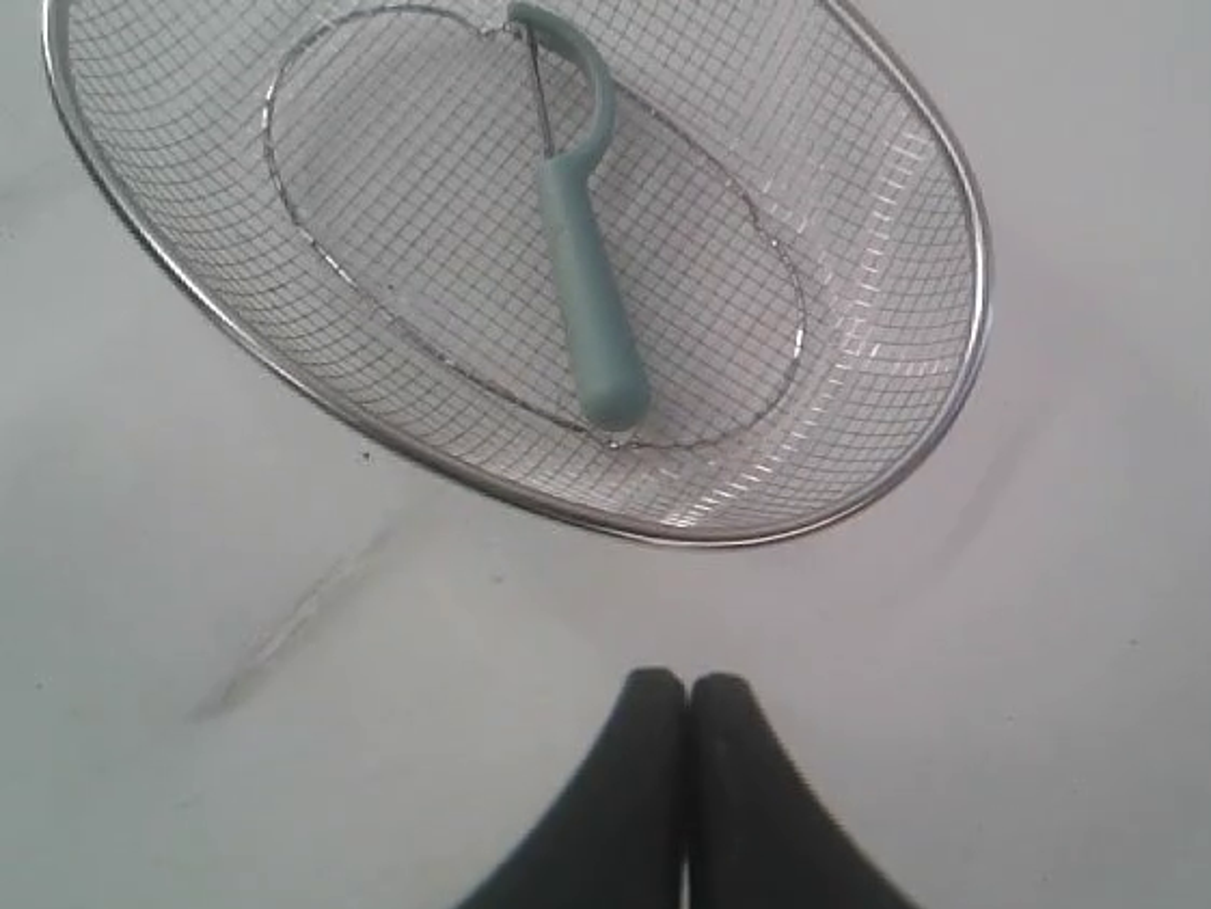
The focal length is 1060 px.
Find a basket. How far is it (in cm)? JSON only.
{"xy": [950, 238], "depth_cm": 35.4}
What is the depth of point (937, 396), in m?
0.334
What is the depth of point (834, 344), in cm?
38.9
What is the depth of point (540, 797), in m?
0.341
